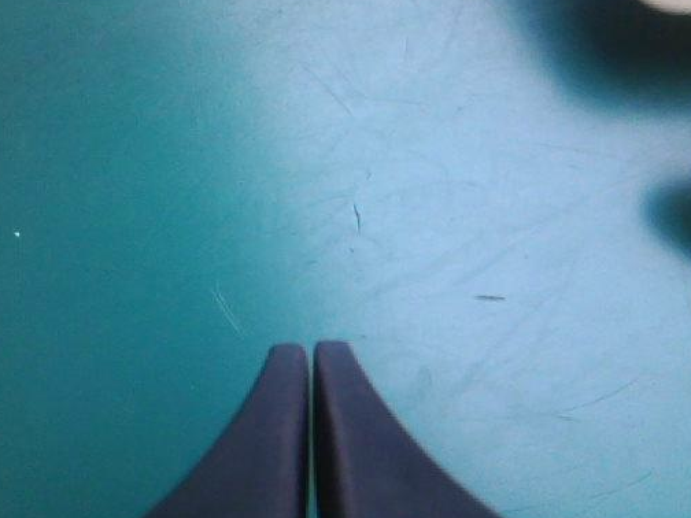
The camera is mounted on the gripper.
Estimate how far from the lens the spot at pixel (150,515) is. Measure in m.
approximately 0.069 meters
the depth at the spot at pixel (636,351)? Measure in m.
approximately 0.223 meters
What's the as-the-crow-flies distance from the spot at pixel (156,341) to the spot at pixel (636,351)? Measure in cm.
approximately 15.4 centimeters
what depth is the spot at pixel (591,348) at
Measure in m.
approximately 0.223 meters
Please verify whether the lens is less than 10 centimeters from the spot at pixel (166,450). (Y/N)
N
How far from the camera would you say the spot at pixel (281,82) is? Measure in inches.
approximately 9.7 inches
